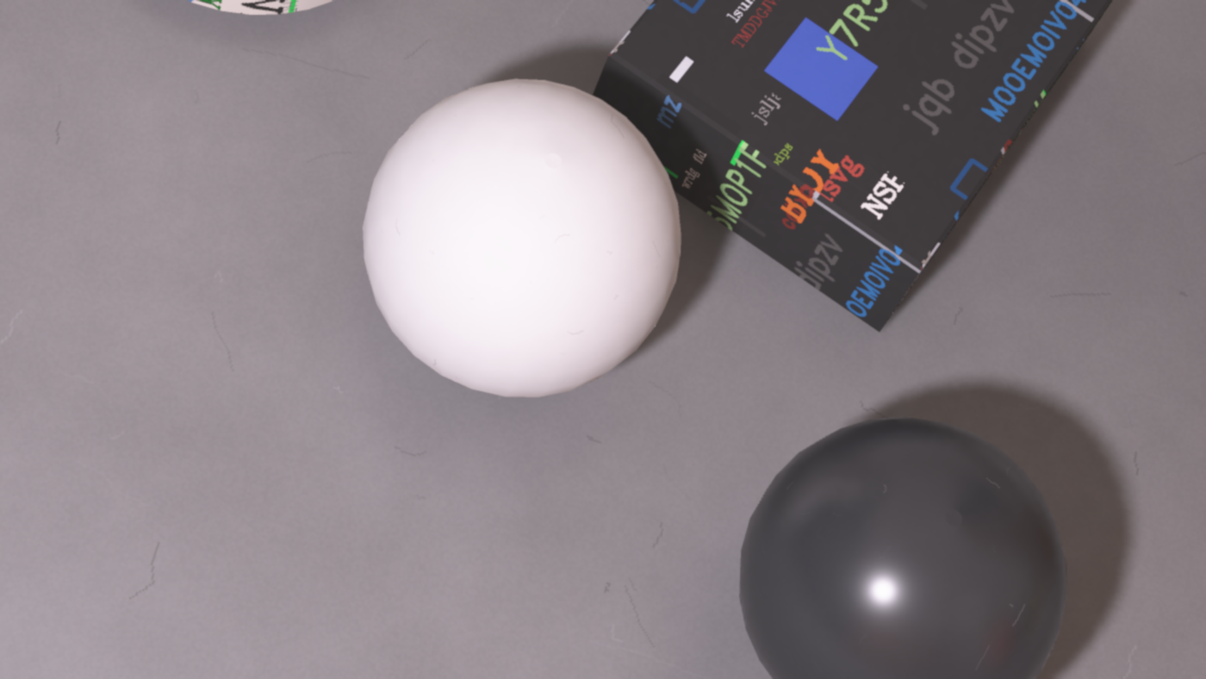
### Say whether the ball located at x=903, y=560 is located less than 400 mm from the camera that shot this.
no

### Say whether the spot at x=237, y=34 is located less than 270 mm from the camera that shot this.
no

### Say whether the spot at x=464, y=555 is located less than 1200 mm from the camera that shot this.
yes

### Say whether the spot at x=233, y=153 is located less than 1000 mm from the camera that shot this.
yes

### Say whether the spot at x=579, y=332 is located less than 220 mm from the camera that shot this.
no

